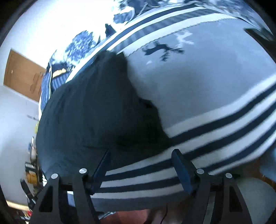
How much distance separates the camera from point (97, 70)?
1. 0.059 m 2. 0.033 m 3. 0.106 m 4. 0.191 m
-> 4.
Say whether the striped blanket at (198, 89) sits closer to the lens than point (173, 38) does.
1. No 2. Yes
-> 2.
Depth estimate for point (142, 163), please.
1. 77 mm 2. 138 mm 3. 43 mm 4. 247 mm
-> 2.
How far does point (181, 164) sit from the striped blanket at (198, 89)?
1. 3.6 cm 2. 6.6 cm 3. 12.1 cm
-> 3.
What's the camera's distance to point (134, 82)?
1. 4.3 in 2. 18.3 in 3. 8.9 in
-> 3.
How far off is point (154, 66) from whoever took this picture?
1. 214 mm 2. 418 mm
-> 1.
